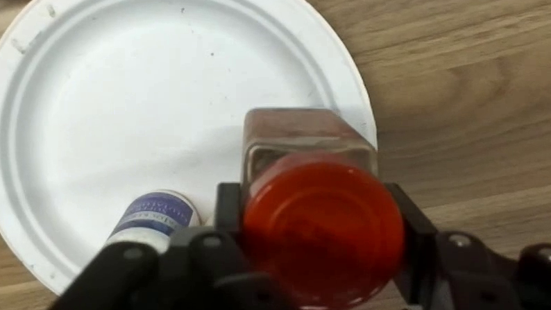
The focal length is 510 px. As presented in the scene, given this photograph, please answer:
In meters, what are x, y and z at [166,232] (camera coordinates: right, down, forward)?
(-0.056, 0.040, 0.257)

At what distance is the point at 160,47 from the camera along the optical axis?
10.62 inches

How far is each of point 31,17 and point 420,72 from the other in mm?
205

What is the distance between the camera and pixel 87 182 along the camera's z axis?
0.952 ft

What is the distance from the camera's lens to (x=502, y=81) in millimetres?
285

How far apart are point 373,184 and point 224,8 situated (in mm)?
153

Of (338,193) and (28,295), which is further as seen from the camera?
(28,295)

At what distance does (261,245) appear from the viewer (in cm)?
13.6

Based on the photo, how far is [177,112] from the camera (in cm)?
28.1

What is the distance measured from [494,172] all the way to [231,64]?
158mm

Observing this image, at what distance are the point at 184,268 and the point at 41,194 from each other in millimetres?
201

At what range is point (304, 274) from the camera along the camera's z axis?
13.9 centimetres

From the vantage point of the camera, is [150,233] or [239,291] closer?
[239,291]

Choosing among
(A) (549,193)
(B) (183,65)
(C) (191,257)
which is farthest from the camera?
(A) (549,193)

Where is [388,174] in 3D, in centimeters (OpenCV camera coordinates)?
(6.3, 1.1, 29.8)

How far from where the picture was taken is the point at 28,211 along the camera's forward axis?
278mm

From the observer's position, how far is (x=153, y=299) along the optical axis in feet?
0.365

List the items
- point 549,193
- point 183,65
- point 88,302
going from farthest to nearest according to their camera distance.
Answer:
point 549,193, point 183,65, point 88,302

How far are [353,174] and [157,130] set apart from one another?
6.72 inches

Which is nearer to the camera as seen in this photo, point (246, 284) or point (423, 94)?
point (246, 284)

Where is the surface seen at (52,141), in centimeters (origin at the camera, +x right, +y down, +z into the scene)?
(-12.9, -0.8, 28.1)

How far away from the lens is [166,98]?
27.8 centimetres

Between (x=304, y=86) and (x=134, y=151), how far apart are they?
0.103m
